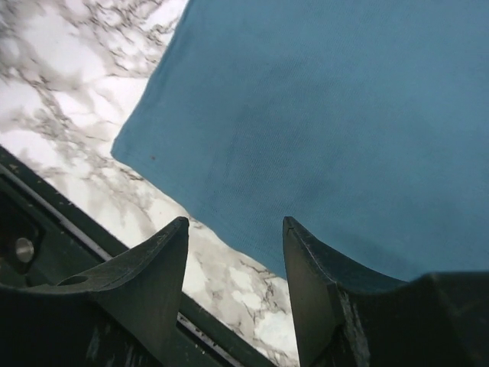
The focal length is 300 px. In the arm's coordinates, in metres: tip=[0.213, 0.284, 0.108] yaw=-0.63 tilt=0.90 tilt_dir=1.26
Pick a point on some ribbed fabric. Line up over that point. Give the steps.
Ribbed fabric: pixel (333, 114)
Where the gripper would land: (283, 205)
Offset right in the picture ≈ 0.039 m
Offset up in the picture ≈ 0.068 m
Picture right, in the arm's axes = (cos(yaw), sin(yaw)) = (cos(-0.63), sin(-0.63)) = (0.808, -0.589)
Picture up, in the arm's axes = (-sin(yaw), cos(yaw)) = (0.589, 0.808)
Move = offset right · picture right + offset up · picture up = 0.039 · (0.808, -0.589) + 0.068 · (0.589, 0.808) = (0.072, 0.032) m
New position = tip + move = (0.213, 0.284) + (0.072, 0.032) = (0.285, 0.316) m
Length of the move = √(0.072² + 0.032²) = 0.079 m
Lined up before the move (within 0.02 m)? 0.079 ≥ 0.02, so no
